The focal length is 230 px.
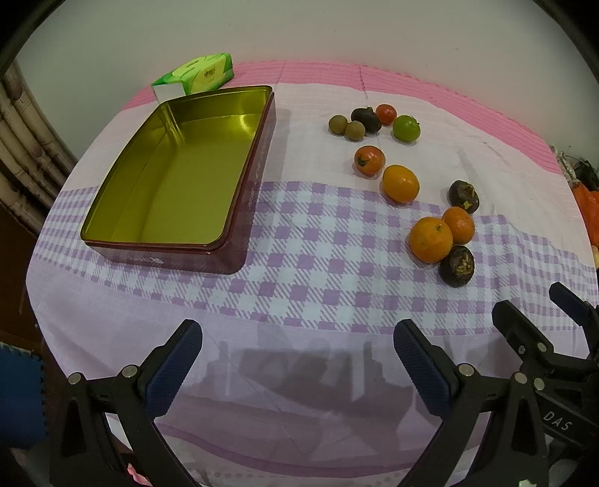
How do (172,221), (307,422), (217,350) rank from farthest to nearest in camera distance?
(172,221)
(217,350)
(307,422)

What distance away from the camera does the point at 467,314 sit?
6.55 inches

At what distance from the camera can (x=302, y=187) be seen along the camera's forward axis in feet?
0.724

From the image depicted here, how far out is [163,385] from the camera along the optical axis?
0.212ft

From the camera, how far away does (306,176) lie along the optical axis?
0.229 meters

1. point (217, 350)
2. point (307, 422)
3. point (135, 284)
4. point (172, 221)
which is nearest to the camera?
point (307, 422)

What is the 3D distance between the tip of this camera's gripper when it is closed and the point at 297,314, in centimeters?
4.3

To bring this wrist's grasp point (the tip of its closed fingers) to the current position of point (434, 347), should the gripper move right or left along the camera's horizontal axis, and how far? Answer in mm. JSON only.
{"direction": "right", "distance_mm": 55}

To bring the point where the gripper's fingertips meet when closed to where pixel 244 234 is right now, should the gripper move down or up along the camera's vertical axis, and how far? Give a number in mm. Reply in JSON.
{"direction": "up", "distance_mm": 51}

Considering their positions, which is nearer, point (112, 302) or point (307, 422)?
point (307, 422)

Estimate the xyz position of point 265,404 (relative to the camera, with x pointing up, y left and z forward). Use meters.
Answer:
(-0.112, 0.024, 0.145)

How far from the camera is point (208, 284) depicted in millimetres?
184

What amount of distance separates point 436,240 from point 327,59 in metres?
0.469

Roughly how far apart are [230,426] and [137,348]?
0.108m

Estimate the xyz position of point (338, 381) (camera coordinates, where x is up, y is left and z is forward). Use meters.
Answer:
(-0.095, -0.031, 0.151)

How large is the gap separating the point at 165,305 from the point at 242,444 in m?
0.135

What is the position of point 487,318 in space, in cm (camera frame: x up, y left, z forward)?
(-6.3, -18.7, 16.3)

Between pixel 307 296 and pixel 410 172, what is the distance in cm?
15.3

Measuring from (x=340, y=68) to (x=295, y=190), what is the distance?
1.189 feet

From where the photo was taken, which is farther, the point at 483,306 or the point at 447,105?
the point at 447,105

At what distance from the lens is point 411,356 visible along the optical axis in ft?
0.278

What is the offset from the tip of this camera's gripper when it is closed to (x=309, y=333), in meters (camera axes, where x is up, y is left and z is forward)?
(-0.025, -0.009, 0.036)

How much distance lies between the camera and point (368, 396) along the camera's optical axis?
145 millimetres

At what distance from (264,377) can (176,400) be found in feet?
0.269

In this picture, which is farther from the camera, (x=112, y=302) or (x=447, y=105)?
(x=447, y=105)

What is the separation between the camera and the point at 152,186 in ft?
0.759

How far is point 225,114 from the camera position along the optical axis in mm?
269
